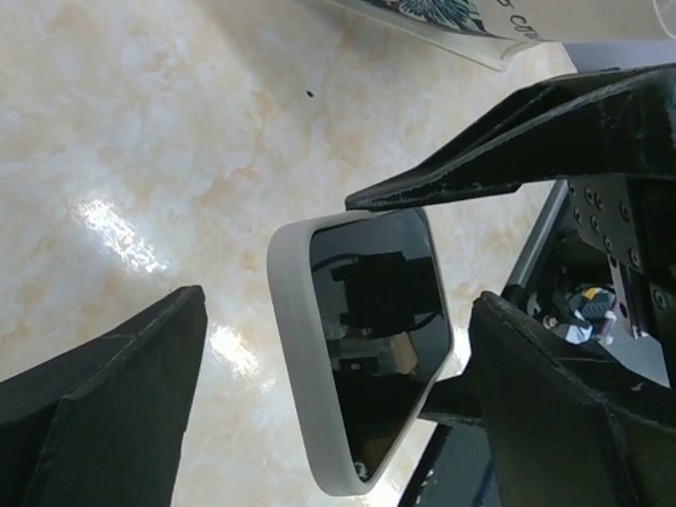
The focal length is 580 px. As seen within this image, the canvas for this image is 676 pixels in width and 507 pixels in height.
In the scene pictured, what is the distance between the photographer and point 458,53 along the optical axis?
55.1 cm

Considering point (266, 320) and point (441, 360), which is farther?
point (266, 320)

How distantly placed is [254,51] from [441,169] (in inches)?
10.54

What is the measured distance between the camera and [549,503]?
0.094m

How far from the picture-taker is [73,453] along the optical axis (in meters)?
0.078

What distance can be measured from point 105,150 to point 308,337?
234 mm

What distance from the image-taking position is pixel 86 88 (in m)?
0.321

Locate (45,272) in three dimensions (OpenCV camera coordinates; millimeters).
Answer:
(-152, 10, 296)

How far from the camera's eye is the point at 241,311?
368 mm

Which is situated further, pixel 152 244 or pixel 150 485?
pixel 152 244

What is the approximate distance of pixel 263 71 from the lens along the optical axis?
402 millimetres

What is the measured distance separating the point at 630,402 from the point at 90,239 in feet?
0.962

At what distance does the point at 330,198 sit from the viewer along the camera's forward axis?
1.400ft

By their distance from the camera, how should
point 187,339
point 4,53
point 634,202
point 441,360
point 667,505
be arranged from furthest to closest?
point 4,53 > point 441,360 > point 634,202 > point 187,339 > point 667,505

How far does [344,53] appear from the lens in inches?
17.96

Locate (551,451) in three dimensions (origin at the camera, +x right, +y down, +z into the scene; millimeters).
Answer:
(34, 31, 92)

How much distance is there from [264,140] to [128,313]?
0.151 meters

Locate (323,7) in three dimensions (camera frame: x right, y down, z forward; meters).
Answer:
(-0.012, -0.196, 0.447)

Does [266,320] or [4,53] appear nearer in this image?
[4,53]

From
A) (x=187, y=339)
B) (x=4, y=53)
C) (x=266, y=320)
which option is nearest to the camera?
(x=187, y=339)

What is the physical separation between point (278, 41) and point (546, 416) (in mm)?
376

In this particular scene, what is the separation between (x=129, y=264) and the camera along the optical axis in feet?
1.066

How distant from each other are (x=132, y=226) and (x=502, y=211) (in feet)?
1.203
